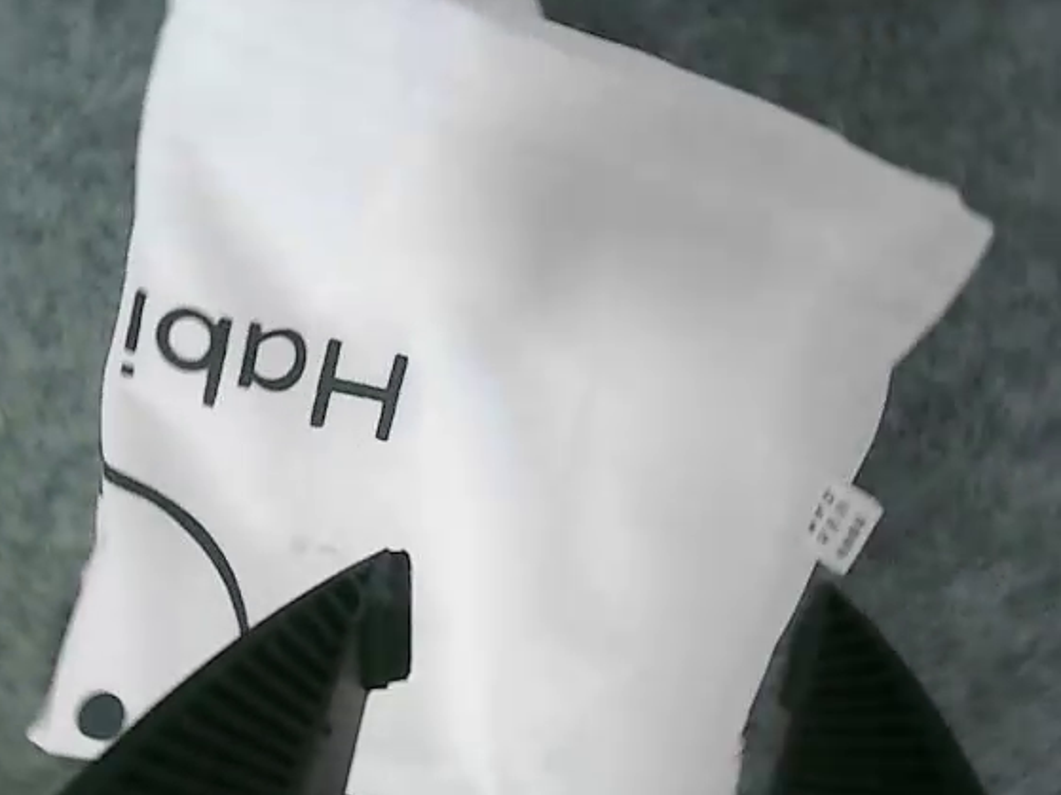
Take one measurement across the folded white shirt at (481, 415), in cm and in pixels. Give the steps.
True span ≈ 15.7 cm
Edges: (115, 329), (820, 495)
Span in pixels = √((820 − 115)² + (495 − 329)²) = 724 px
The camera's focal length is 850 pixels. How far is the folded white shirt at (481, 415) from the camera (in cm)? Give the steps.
Distance = focal length × true span / span in pixels = 850 × 15.7 / 724 = 18.4 cm
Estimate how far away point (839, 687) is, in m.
0.096
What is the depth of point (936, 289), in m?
0.176
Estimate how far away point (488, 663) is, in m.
0.200
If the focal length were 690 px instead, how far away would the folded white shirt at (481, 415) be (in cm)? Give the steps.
Distance = focal length × true span / span in pixels = 690 × 15.7 / 724 = 15.0 cm
